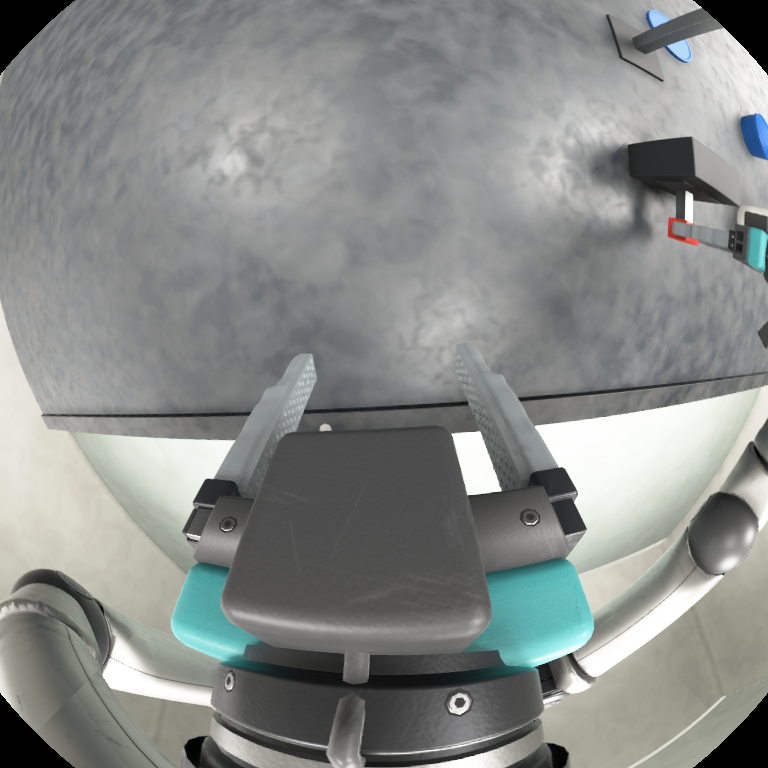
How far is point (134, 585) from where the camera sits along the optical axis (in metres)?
2.049

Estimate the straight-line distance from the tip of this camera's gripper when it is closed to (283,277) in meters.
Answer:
0.228

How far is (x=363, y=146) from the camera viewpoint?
9.78 inches

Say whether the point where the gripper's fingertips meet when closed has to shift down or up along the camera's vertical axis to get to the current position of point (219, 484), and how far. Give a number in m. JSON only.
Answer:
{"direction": "down", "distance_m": 0.043}

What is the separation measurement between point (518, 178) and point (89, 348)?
29.21 inches

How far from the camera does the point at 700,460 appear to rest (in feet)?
6.077

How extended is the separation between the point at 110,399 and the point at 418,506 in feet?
2.232

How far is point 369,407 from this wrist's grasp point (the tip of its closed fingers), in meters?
0.251

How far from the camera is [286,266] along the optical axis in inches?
12.52

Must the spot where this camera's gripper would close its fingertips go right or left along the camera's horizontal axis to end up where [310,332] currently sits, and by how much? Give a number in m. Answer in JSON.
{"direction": "left", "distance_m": 0.092}

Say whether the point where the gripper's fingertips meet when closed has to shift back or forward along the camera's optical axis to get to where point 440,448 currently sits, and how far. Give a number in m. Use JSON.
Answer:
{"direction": "back", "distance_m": 0.123}

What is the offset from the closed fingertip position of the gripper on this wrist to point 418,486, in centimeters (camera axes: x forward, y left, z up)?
(-12.9, -0.5, -2.7)

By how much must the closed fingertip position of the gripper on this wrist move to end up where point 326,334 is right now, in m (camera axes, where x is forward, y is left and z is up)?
(0.194, 0.072, 0.049)

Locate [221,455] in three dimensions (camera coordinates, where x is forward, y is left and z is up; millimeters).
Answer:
(1690, 1052, -463)

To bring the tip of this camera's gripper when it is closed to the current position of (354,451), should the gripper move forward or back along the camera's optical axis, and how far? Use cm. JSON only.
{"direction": "back", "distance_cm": 12.2}

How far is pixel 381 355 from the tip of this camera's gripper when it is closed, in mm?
209

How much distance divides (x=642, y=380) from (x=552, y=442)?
1.395 meters

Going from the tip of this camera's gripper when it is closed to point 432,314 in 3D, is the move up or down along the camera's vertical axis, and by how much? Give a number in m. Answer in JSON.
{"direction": "up", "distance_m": 0.071}

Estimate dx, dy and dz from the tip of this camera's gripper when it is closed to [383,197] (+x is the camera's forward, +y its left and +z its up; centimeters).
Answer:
(11.1, 0.1, 19.0)

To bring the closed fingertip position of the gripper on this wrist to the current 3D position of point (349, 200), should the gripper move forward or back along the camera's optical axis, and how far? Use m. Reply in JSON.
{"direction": "forward", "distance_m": 0.113}
